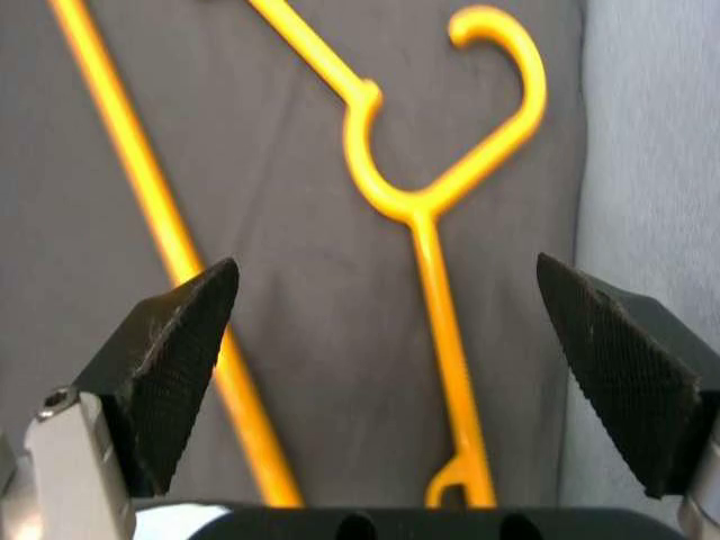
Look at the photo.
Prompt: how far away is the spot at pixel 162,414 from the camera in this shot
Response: Approximately 79 millimeters.

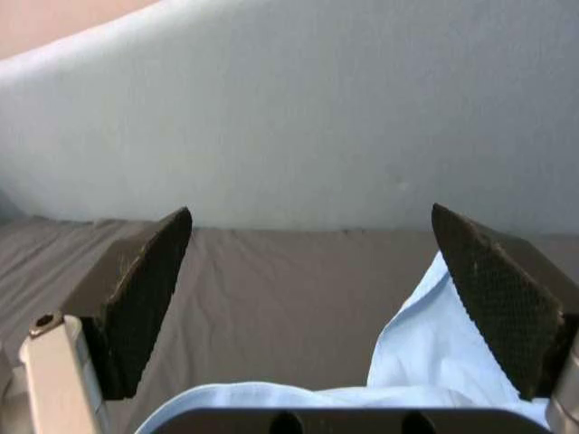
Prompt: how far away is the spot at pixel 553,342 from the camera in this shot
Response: Approximately 70 millimeters.

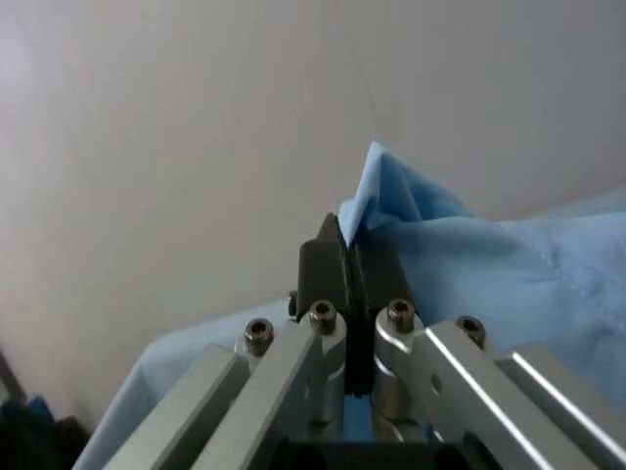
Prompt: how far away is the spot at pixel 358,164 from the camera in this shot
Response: Approximately 628 millimeters.

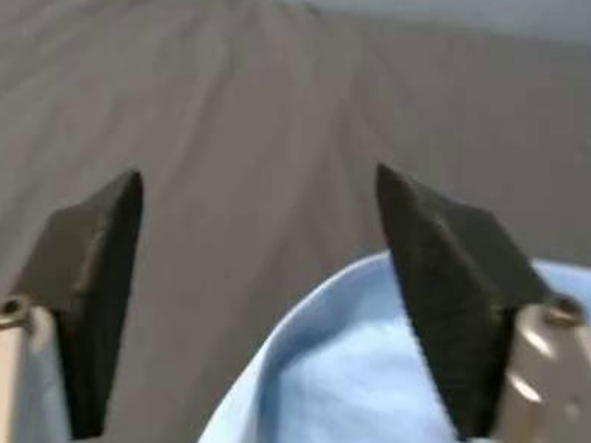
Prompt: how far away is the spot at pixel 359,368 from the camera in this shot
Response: Approximately 257 millimeters.

